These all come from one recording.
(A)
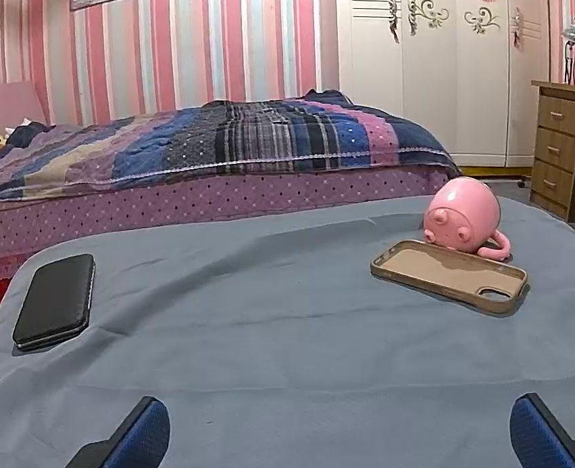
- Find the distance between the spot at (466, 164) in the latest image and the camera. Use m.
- 2.67 metres
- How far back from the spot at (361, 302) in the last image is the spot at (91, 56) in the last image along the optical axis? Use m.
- 2.37 metres
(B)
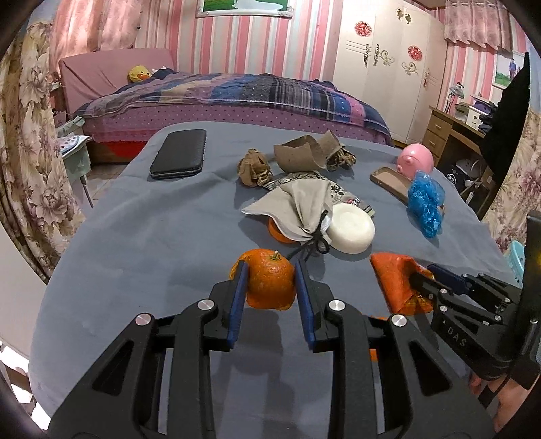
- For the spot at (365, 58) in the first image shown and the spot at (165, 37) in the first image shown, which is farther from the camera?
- the spot at (165, 37) in the first image shown
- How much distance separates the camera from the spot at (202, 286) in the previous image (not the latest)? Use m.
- 0.40 metres
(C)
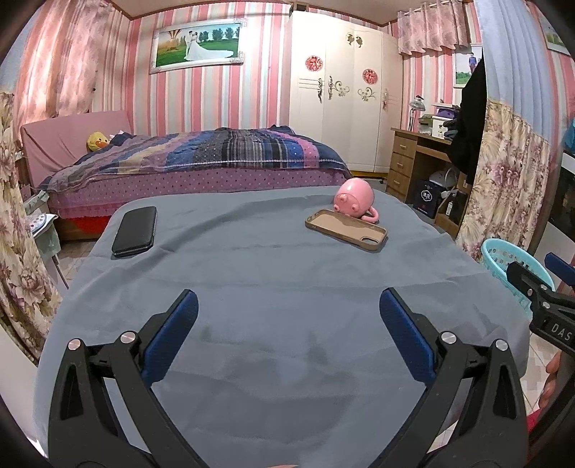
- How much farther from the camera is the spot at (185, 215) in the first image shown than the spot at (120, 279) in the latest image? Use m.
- 0.94 metres
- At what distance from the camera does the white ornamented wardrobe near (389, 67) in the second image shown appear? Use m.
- 1.72 metres
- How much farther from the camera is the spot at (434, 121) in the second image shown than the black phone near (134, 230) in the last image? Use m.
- 1.20 metres
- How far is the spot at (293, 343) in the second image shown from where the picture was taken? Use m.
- 0.13 metres
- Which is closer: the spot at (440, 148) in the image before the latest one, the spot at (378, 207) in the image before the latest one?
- the spot at (378, 207) in the image before the latest one
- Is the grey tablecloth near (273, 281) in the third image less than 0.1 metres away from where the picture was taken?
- no
